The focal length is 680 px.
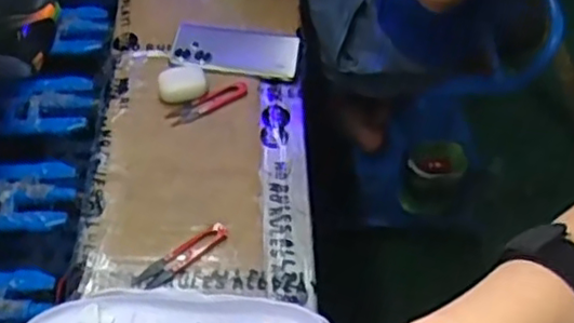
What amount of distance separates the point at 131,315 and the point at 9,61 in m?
0.425

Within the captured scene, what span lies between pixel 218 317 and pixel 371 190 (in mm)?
858

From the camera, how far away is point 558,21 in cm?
106.8

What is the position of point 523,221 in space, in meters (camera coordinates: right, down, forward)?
(0.499, 0.127, 1.513)

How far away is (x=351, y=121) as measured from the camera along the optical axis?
126.5 cm

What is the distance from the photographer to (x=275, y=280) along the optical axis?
0.672 meters

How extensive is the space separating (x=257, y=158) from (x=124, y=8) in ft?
1.013

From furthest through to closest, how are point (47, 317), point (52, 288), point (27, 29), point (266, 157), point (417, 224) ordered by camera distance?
point (417, 224) > point (27, 29) > point (266, 157) > point (52, 288) > point (47, 317)

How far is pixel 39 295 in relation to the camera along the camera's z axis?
68.3cm

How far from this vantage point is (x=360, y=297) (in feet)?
5.085

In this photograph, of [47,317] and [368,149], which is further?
[368,149]

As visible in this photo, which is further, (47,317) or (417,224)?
(417,224)

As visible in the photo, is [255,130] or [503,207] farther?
[503,207]

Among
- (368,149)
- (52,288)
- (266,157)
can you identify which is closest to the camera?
(52,288)

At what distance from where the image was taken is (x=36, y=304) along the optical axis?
2.195ft

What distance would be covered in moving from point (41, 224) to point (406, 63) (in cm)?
57.0

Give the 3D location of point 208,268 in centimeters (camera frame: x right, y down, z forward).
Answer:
(-7.7, 10.4, 66.7)

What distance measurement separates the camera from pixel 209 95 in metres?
0.806

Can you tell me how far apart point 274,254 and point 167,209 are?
0.404 ft

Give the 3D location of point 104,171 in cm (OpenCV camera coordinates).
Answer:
(-20.0, 1.1, 73.4)

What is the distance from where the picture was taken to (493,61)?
117.2 centimetres

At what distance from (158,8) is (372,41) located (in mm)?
324

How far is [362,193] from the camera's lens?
141.8 cm
